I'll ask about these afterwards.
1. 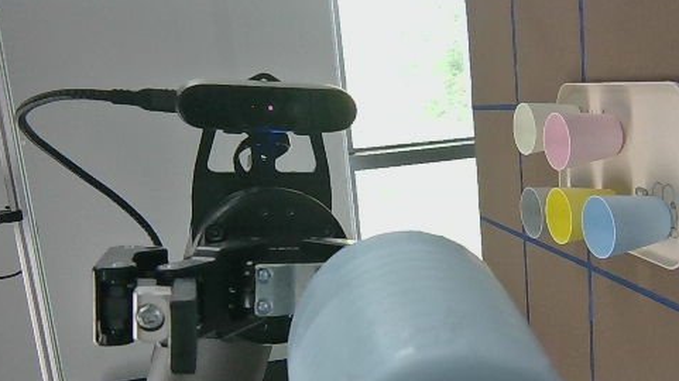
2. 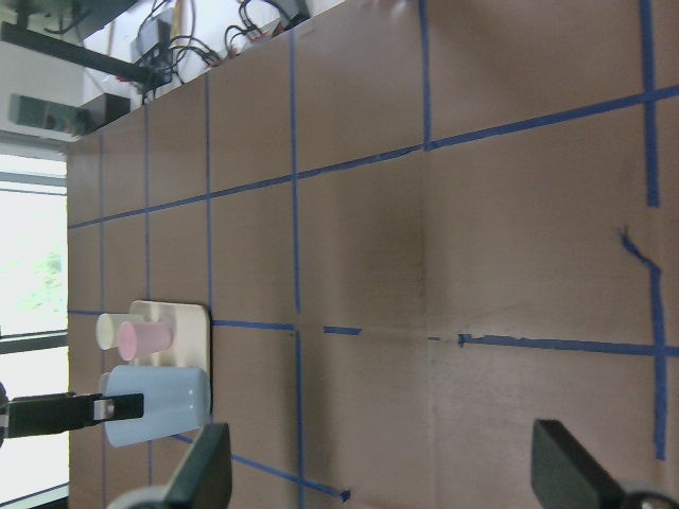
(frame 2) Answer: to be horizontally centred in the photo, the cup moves right.
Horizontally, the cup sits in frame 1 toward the right.
